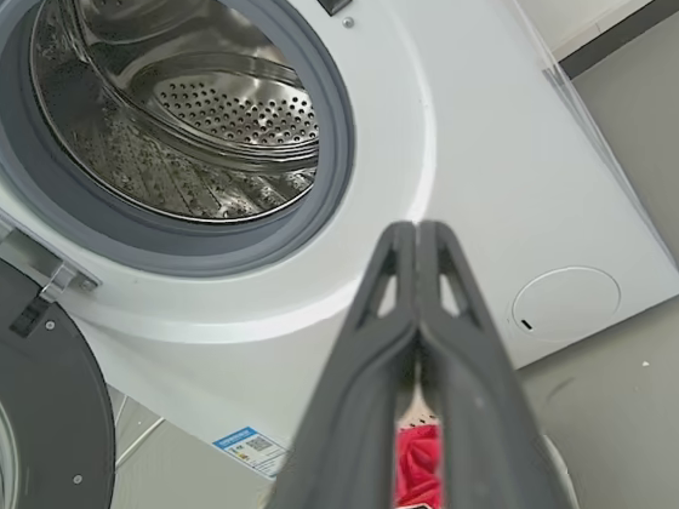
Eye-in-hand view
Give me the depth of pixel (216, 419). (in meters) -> roughly 0.789 m
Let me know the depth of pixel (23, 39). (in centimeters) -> roughly 52.4 cm
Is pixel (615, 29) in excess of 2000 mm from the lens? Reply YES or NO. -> NO
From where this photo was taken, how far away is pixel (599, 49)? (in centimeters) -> roughly 100.0 cm
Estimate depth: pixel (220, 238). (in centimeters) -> roughly 66.7 cm
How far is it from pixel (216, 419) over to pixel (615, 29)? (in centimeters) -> roughly 89.6 cm
